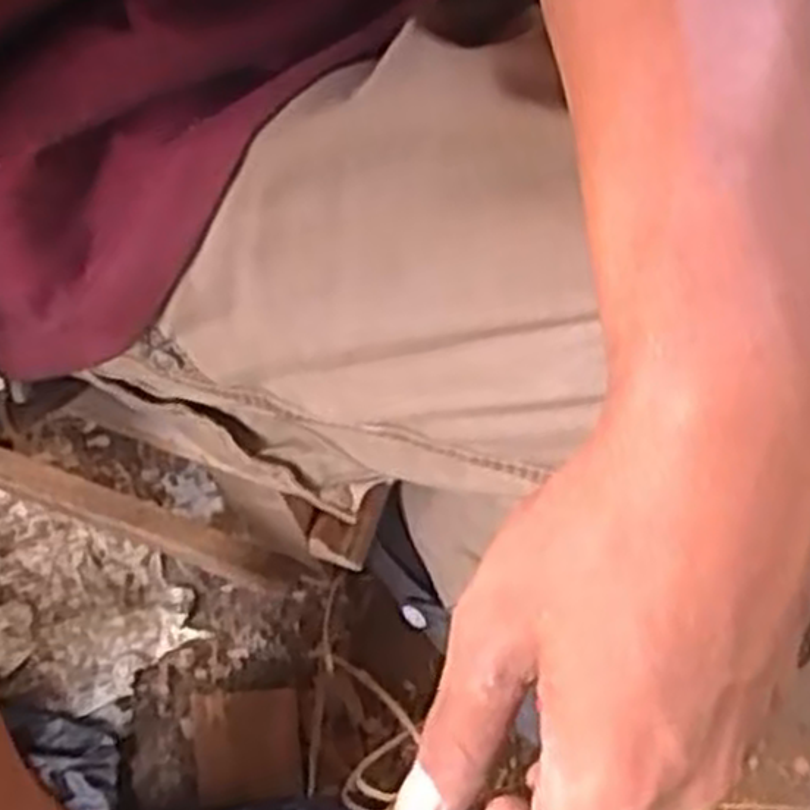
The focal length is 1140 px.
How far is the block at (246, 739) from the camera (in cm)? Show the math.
Edge pixels: (247, 690), (247, 802)
Physical size ≈ 6.5 cm
Apparent size = 802 − 690 = 112 px
Distance = focal length × physical size ÷ apparent size = 1140 × 6.5 ÷ 112 = 66.2 cm
